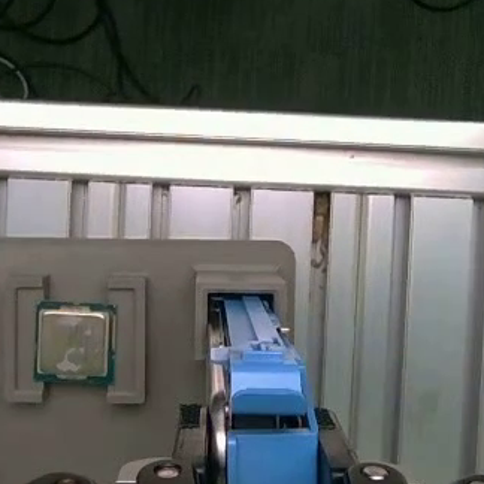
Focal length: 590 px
Comparing how far the disk and the processor chip are from the camera, the nearer is the disk.
The actual distance between the grey parts holder at (147, 259) and the processor chip at (72, 342) is close to two inches.
